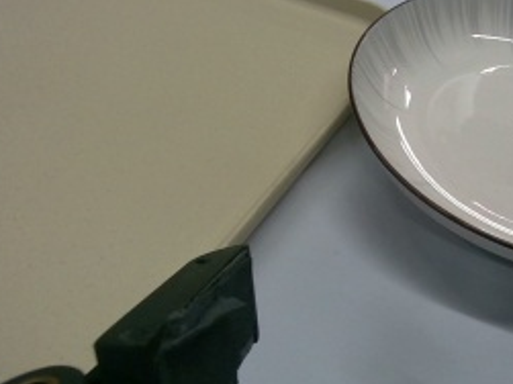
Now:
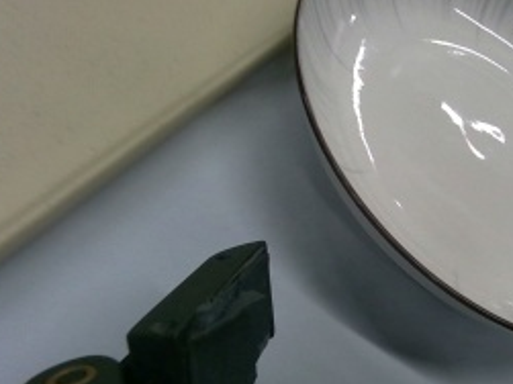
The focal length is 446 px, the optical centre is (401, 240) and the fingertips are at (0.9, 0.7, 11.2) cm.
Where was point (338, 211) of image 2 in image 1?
[421, 221]
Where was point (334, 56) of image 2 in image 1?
[386, 102]
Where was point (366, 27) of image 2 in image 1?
[409, 73]
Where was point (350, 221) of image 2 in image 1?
[433, 226]
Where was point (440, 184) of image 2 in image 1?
[506, 178]
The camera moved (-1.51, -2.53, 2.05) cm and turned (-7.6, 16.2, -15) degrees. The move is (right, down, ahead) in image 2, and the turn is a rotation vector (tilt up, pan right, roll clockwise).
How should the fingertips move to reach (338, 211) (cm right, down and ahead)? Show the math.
Same point in image 1: (421, 221)
Lens distortion: small
Without the rotation = (421, 221) rotated by (7.6, -16.2, 15) degrees = (306, 149)
Shift in y = 149 − 211 = -62 px
Pixels from centre = 149 − 240 = -91 px
Depth = (focal length × move down − pixels from centre × move ahead) / shift = (446 × (-2.53) − (-91) × 2.05) / (-62) = (-1128.38 − (-186.55)) / (-62) = -941.83 / (-62) = 15.2 cm
Right of the camera = (x − centre x) × depth / focal length = (338 − 401) × 15.2 / 446 = -2.1 cm
Down from the camera = (y − centre y) × depth / focal length = (211 − 240) × 15.2 / 446 = -1.0 cm
From the fingertips = (right, down, depth) − fingertips = (-2.1, -1.0, 15.2) − (0.9, 0.7, 11.2) = (-3.0, -1.7, 4.0) cm
Between the fingers? no
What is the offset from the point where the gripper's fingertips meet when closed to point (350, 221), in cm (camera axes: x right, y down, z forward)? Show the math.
Same point in image 1: (433, 226)
Lens distortion: small
Without the rotation = (433, 226) rotated by (7.6, -16.2, 15) degrees = (317, 158)
Shift in y = 158 − 221 = -63 px
Pixels from centre = 158 − 240 = -82 px
Depth = (focal length × move down − pixels from centre × move ahead) / shift = (446 × (-2.53) − (-82) × 2.05) / (-63) = (-1128.38 − (-168.1)) / (-63) = -960.28 / (-63) = 15.2 cm
Right of the camera = (x − centre x) × depth / focal length = (350 − 401) × 15.2 / 446 = -1.7 cm
Down from the camera = (y − centre y) × depth / focal length = (221 − 240) × 15.2 / 446 = -0.6 cm
From the fingertips = (right, down, depth) − fingertips = (-1.7, -0.6, 15.2) − (0.9, 0.7, 11.2) = (-2.6, -1.3, 4.0) cm
Between the fingers? no
